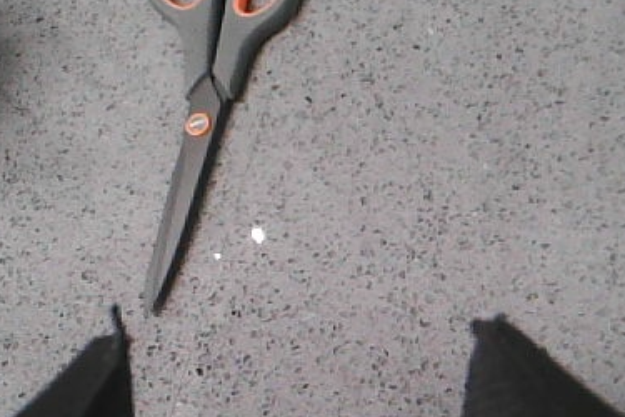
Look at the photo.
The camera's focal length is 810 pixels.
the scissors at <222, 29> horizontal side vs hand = Left
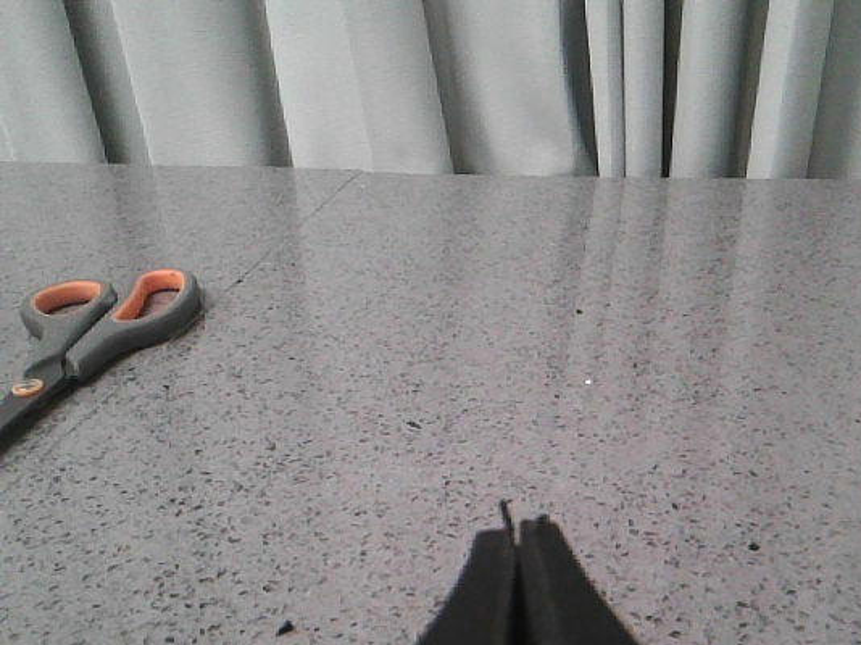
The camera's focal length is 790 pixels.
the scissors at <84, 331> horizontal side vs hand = Left
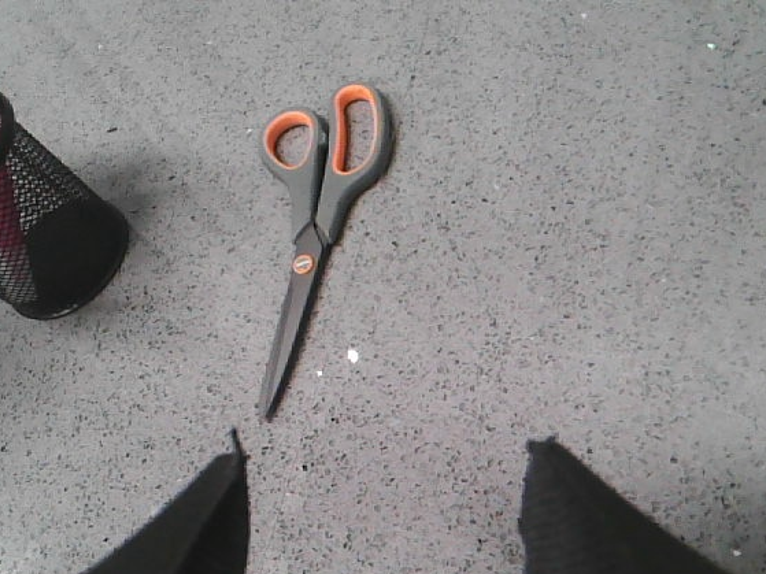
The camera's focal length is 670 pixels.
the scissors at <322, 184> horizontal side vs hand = Left
